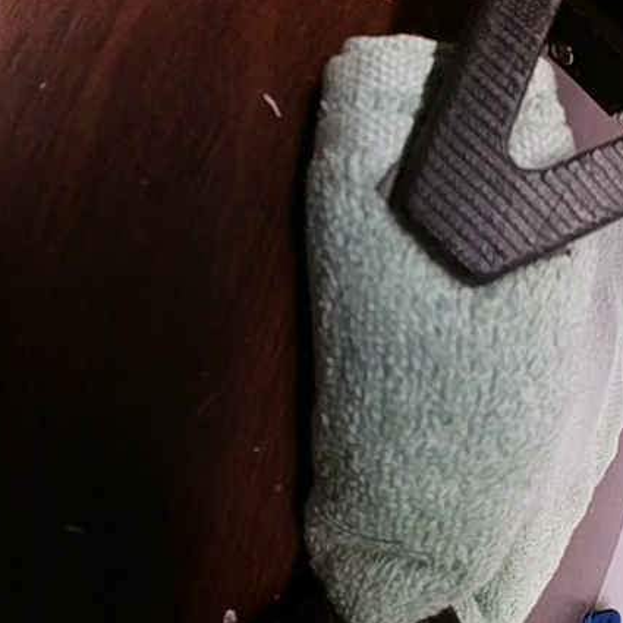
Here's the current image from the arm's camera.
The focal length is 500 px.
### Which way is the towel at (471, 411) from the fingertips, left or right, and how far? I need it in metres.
Estimate: 0.012 metres right.

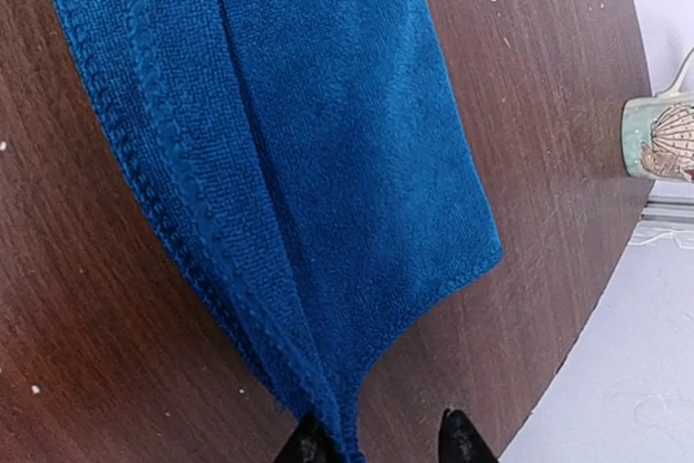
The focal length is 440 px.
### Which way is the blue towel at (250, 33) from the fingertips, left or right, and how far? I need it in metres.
Estimate: 0.040 metres left.

